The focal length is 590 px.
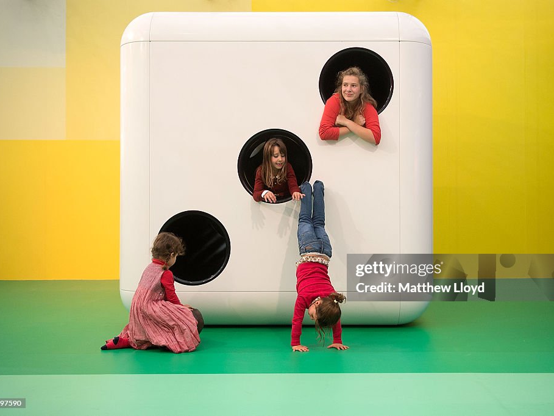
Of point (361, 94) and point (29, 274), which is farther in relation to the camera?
point (29, 274)

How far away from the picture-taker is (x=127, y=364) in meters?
3.30

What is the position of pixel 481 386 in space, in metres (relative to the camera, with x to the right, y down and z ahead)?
(1.00, 0.87, 2.85)

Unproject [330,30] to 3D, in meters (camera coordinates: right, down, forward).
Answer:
(0.38, -1.27, 4.19)

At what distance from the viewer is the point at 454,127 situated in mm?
6856

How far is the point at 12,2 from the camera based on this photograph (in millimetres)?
7045

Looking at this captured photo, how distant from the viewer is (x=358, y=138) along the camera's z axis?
4.19 metres

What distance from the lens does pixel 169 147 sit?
4.21 meters

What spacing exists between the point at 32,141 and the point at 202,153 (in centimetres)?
370

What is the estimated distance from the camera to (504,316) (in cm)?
479

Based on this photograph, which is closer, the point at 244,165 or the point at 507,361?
the point at 507,361

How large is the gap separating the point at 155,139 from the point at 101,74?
3222 millimetres

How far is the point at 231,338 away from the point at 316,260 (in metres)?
0.79

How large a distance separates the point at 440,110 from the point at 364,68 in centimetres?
266

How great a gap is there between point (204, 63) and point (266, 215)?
1.17m

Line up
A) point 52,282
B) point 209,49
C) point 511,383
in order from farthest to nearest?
point 52,282, point 209,49, point 511,383

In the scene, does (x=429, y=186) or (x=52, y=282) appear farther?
(x=52, y=282)

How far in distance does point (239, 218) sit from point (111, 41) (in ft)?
12.7

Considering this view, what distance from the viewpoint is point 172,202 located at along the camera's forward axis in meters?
4.20

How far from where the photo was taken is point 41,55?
7.02 meters

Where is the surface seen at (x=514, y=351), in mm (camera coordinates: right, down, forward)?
(1459, 881, 3578)

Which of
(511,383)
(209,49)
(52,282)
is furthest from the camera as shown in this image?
(52,282)

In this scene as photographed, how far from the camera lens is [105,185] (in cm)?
701
